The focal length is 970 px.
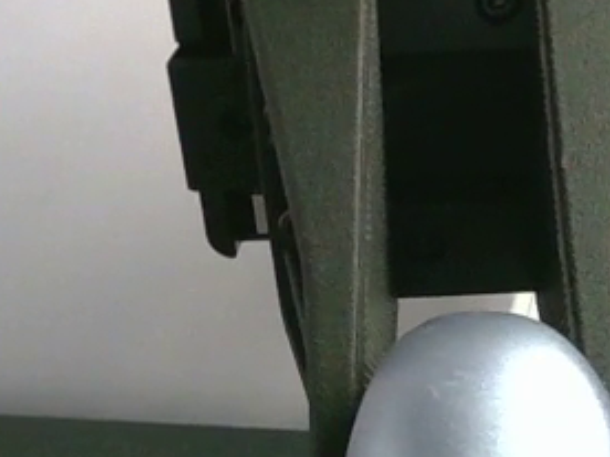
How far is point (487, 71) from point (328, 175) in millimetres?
37

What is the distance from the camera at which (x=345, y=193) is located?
0.132m

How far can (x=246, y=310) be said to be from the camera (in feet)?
2.770

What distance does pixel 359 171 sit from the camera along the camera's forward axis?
0.436 ft

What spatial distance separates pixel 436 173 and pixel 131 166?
0.659 metres

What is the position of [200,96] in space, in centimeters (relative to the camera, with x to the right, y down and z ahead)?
(-1.8, -2.4, 17.7)

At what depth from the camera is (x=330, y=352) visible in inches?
4.98

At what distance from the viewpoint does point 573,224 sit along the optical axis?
126mm

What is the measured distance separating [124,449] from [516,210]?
672 mm

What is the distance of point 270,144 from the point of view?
0.143m

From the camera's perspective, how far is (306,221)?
133mm

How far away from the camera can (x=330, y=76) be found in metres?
0.138

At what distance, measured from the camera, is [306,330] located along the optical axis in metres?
0.136

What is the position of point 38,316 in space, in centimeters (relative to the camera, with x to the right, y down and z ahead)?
(-21.3, 7.0, 86.0)

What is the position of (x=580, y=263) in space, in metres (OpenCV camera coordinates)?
(0.036, 0.005, 0.124)

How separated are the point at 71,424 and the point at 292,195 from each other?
72.8cm
